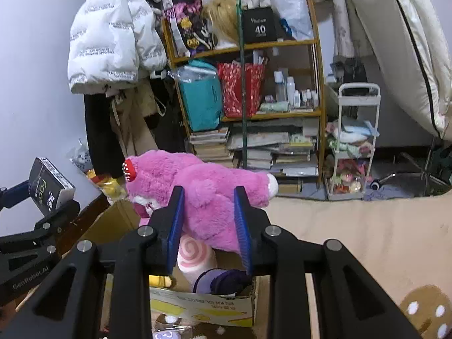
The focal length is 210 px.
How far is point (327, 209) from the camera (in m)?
0.345
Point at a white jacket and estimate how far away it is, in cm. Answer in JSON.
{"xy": [114, 40], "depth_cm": 64.1}
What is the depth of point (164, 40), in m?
0.869
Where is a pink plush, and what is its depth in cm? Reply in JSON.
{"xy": [153, 173], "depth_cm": 13.5}
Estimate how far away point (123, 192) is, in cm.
105.0
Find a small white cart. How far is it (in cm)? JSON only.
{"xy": [372, 99], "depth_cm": 57.9}
